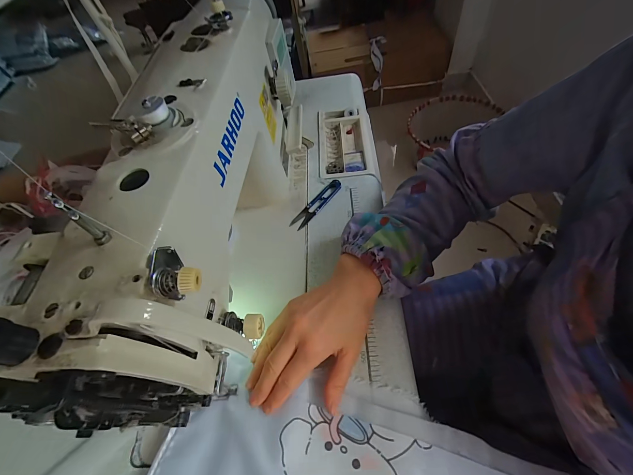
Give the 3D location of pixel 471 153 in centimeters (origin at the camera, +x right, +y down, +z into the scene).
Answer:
(18.6, -10.0, 34.5)

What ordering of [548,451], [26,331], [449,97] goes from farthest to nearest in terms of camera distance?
[449,97] > [548,451] > [26,331]

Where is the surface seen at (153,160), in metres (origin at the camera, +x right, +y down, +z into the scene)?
(-0.117, -0.055, 0.208)

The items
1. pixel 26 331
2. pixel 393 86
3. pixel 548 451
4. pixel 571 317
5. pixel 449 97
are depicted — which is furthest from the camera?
pixel 393 86

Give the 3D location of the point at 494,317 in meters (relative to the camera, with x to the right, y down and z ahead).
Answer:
(0.273, 0.123, 0.443)

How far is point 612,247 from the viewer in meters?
0.22

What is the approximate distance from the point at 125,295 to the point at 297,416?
0.726 feet

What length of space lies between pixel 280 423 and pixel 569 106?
1.304ft

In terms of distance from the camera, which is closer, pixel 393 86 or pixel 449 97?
pixel 449 97

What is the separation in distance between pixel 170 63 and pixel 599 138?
15.91 inches

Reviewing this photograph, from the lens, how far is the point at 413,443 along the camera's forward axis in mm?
271

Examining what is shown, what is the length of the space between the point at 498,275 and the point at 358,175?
300 mm

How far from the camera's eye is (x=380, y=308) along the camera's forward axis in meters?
0.35

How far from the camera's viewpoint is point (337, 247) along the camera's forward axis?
0.40m

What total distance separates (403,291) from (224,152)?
0.24 metres

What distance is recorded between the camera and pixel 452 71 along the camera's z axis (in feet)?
5.29

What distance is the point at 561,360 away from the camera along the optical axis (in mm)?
261

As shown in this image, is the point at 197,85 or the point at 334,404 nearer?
the point at 197,85

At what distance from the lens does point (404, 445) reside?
0.27 metres

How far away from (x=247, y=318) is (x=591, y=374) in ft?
0.95

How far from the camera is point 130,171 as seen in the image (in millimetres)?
205

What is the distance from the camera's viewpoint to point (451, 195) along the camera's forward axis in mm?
357

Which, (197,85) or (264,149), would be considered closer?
(197,85)
